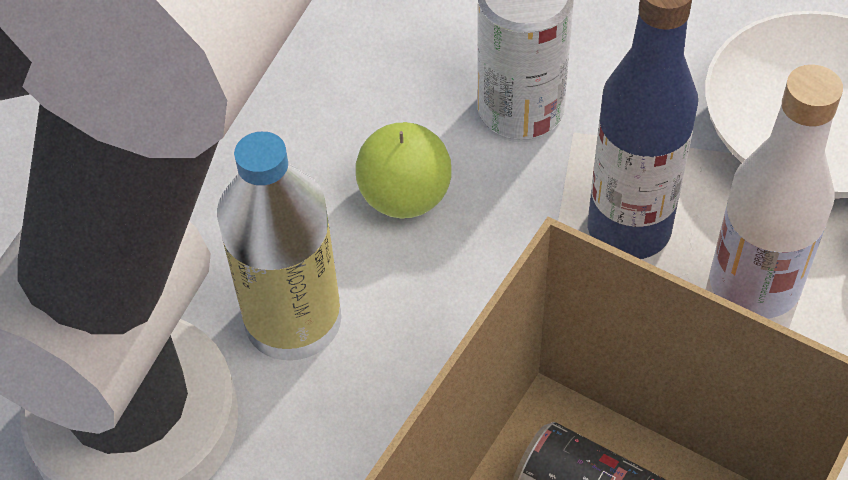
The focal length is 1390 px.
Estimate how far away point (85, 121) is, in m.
0.516
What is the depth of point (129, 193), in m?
0.590
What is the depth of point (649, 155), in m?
0.874
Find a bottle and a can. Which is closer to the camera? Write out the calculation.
Bottle: at (644, 134), depth ≈ 85.8 cm
Can: at (523, 65), depth ≈ 96.3 cm
Comparison: 85.8 < 96.3
Closer: bottle
